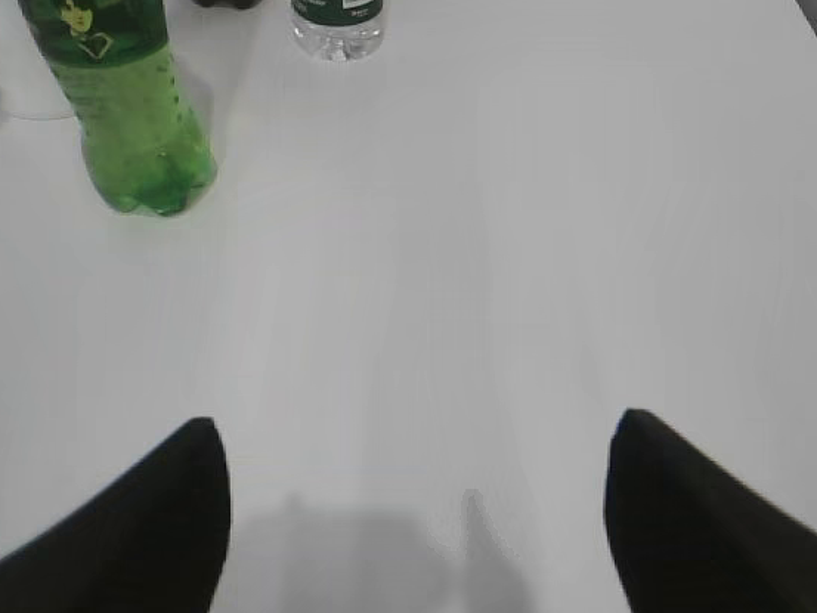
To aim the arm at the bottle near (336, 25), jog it 4.2 cm left and 5.5 cm up.
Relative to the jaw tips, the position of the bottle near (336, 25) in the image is higher.
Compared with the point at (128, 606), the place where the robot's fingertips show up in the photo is higher.
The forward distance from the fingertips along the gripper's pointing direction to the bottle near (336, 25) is 34.1 cm.
